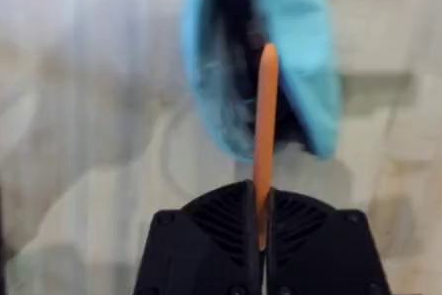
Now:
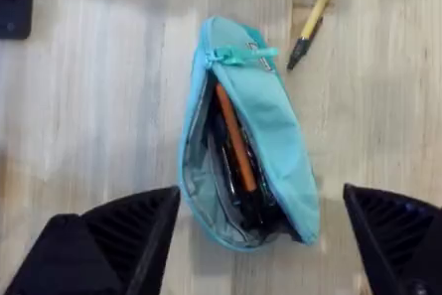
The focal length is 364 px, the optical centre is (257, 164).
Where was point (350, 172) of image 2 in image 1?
[382, 76]
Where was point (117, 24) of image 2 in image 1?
out of view
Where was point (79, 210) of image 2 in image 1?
[64, 88]
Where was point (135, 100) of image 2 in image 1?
out of view
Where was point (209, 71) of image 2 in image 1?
out of view
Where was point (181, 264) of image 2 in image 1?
[177, 160]
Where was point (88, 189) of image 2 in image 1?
[72, 65]
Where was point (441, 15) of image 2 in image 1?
out of view
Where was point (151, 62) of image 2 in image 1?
out of view
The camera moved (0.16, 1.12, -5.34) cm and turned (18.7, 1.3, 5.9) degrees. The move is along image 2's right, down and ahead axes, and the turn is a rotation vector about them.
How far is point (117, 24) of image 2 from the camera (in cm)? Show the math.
Same point in image 1: out of view, so can't triangulate
Depth ≈ 40.0 cm
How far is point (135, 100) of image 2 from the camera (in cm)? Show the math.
Same point in image 1: out of view, so can't triangulate
Depth ≈ 39.8 cm
